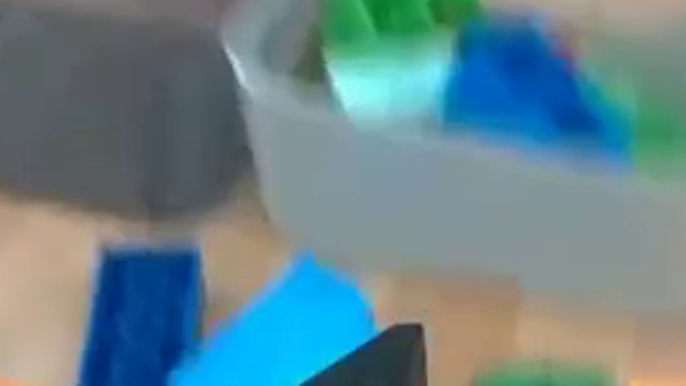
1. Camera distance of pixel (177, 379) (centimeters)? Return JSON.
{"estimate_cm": 25.8}
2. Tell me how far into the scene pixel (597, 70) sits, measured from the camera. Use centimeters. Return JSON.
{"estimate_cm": 38.3}
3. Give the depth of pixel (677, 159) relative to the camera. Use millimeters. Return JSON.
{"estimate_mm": 324}
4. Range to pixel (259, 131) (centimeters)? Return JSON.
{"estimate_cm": 29.7}
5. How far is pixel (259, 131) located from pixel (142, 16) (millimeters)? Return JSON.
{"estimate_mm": 168}
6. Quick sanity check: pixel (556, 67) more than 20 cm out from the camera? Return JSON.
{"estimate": true}
